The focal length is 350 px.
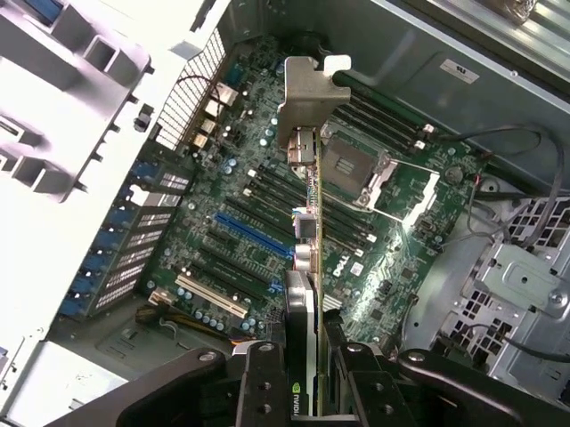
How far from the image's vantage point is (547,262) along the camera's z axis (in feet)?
1.06

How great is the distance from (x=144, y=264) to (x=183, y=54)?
229mm

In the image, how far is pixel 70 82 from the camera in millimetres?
399

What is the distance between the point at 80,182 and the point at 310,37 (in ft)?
1.01

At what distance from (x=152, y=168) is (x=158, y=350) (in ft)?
0.53

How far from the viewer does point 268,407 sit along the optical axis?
0.08 m

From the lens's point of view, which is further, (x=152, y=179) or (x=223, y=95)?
(x=223, y=95)

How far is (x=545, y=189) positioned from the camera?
0.40 m

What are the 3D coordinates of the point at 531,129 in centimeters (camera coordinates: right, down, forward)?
(21.6, -7.8, 30.3)

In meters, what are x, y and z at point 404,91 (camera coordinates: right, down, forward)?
(0.127, -0.133, 0.366)

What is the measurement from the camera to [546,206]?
1.053 ft

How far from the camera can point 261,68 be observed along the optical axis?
0.39 m

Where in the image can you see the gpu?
(308, 214)

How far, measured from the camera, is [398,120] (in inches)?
15.37

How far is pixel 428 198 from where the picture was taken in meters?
0.34

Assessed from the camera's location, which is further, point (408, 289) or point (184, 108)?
point (408, 289)

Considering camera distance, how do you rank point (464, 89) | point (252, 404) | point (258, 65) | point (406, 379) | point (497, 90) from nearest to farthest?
point (252, 404)
point (406, 379)
point (497, 90)
point (464, 89)
point (258, 65)

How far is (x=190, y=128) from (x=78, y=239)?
163 millimetres

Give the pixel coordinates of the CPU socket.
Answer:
[356, 165]
